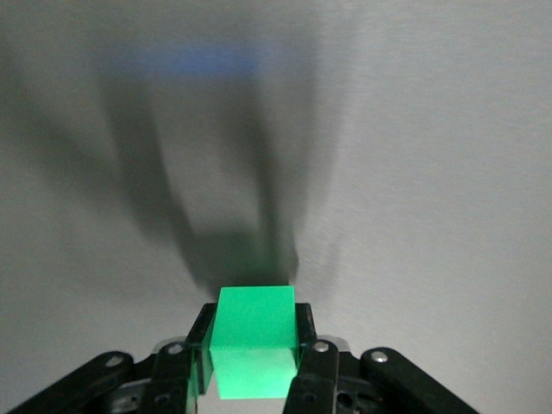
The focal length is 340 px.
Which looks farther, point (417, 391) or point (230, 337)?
point (230, 337)

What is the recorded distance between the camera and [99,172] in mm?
129

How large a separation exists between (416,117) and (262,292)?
0.318ft

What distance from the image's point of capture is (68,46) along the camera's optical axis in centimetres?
10.6

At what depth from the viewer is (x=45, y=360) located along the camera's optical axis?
183 millimetres

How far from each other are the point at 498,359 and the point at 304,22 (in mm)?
218

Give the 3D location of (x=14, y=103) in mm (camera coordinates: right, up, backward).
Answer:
(-91, 37, -115)

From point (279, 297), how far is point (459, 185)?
0.09 m

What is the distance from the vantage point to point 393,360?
107 mm

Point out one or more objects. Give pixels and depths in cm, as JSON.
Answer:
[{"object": "green cube", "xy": [254, 340], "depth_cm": 13.2}]

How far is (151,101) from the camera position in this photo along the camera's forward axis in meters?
0.12

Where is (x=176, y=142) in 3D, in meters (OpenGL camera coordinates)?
(-0.038, 0.025, -0.124)

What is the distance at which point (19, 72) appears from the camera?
4.32 inches

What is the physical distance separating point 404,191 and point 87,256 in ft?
0.46

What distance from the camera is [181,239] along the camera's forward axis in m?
0.15

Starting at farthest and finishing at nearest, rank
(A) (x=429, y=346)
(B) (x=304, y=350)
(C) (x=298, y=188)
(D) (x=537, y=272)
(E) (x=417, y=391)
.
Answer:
(A) (x=429, y=346) → (D) (x=537, y=272) → (C) (x=298, y=188) → (B) (x=304, y=350) → (E) (x=417, y=391)

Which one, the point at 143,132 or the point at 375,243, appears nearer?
the point at 143,132

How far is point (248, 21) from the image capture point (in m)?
0.10
